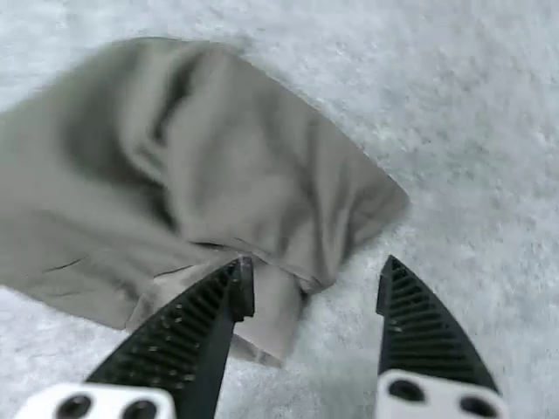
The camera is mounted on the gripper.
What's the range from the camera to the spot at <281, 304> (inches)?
10.3 inches.
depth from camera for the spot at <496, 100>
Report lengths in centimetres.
25.9 centimetres.
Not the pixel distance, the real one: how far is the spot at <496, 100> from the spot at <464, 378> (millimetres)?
233 millimetres.
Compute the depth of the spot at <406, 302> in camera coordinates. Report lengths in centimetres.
10.5 centimetres.
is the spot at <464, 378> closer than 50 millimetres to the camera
No.
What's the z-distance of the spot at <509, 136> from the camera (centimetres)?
26.0 centimetres.
